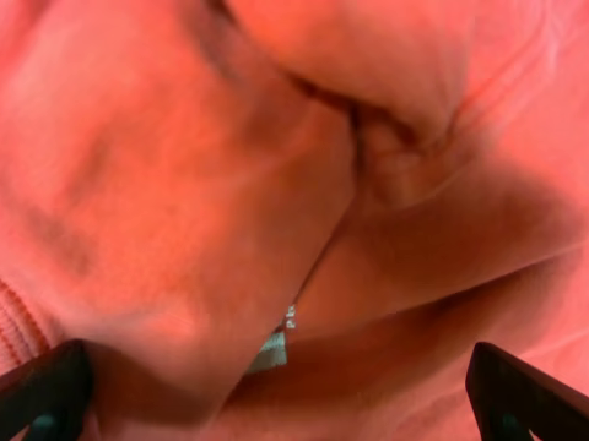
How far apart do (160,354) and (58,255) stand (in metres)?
0.032

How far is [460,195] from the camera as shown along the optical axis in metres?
0.133

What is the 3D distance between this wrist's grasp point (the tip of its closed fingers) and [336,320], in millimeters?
27

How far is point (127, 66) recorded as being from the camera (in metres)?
0.089

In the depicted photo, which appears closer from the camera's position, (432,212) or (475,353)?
(475,353)

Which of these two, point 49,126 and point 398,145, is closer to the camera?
point 49,126

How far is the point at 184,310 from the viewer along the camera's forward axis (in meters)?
0.089

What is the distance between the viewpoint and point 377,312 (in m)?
0.123

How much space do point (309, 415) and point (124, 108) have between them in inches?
3.77

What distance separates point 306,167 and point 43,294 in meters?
0.068

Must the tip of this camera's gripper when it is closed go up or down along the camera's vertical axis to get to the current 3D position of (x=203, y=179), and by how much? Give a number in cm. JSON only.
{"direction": "up", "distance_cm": 4.4}

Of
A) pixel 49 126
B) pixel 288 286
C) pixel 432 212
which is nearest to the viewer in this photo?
pixel 49 126

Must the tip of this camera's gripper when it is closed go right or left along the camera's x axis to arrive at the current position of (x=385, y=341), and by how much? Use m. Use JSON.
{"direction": "right", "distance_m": 0.033}

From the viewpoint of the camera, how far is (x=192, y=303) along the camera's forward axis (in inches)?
3.53

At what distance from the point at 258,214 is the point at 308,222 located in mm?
15

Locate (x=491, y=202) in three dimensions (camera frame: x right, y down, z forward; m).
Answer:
(0.066, -0.006, 0.136)

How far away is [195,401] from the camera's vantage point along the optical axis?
0.323 feet

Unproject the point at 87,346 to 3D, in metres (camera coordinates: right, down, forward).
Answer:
(-0.049, 0.030, 0.092)

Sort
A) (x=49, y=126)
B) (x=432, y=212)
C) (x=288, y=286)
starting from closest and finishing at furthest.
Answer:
(x=49, y=126)
(x=288, y=286)
(x=432, y=212)

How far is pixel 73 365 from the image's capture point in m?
0.087

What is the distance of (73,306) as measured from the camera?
0.278 ft

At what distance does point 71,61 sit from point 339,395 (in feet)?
0.365

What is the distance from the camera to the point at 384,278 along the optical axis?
0.124 metres

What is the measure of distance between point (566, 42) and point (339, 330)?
0.129 metres

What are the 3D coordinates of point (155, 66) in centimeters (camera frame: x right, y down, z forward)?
(-3.2, -3.6, 9.1)

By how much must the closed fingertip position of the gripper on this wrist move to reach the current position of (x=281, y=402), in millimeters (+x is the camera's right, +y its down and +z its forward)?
(1, 17, 17)

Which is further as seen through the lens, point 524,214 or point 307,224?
point 524,214
